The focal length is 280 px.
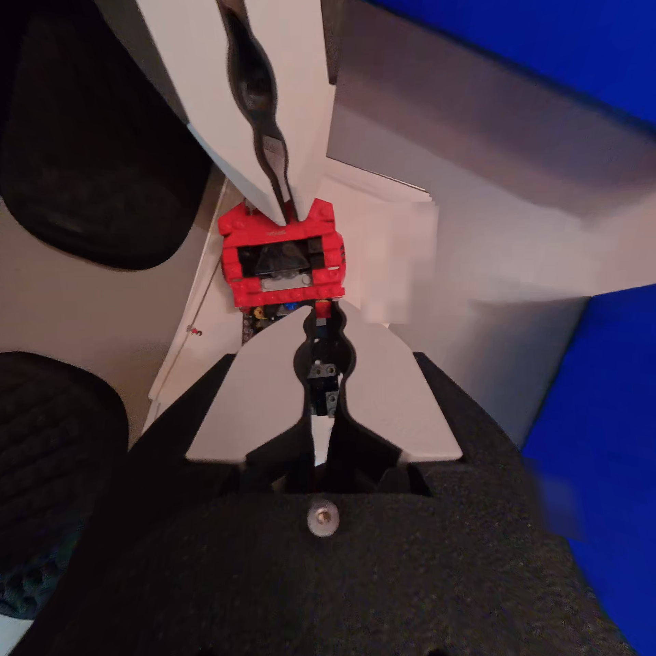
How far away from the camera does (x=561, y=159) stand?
0.17 meters

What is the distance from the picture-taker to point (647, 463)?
10.6 cm

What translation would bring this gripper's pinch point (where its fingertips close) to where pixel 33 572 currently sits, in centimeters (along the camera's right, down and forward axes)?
(-19.8, 17.5, 4.3)

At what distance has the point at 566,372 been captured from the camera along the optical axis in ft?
0.54

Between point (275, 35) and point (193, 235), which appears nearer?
point (275, 35)

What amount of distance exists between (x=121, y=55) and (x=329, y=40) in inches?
5.87

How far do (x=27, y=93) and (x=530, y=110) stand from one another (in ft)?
1.00

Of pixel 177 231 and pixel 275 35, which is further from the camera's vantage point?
pixel 177 231

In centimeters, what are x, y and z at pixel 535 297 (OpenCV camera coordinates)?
(13.1, -1.9, 17.3)

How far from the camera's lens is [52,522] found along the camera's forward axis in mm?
183

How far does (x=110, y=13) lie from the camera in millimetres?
95

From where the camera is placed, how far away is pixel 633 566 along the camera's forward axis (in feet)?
0.32

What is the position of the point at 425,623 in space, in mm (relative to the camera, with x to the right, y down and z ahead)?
(14, 42, 39)

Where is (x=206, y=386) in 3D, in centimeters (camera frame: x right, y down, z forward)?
(-3.6, 1.7, 8.2)

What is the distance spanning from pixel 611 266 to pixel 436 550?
213 millimetres

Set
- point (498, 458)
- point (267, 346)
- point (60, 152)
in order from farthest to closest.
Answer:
1. point (60, 152)
2. point (267, 346)
3. point (498, 458)

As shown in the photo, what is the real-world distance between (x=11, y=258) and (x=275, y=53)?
22.9cm

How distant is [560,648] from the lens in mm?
37

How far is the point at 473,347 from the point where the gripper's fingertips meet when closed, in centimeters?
10.3

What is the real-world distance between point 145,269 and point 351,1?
0.698 feet

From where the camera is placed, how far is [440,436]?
68 mm

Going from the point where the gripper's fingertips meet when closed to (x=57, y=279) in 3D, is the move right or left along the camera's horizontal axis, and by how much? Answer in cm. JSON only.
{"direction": "left", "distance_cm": 18.8}

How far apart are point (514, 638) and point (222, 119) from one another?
16.4 centimetres

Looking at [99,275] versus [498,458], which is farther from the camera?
[99,275]

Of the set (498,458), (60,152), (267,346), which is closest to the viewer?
(498,458)

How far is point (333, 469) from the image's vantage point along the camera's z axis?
0.19 m

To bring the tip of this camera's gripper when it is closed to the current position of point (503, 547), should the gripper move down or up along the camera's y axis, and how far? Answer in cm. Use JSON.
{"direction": "down", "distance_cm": 4.6}
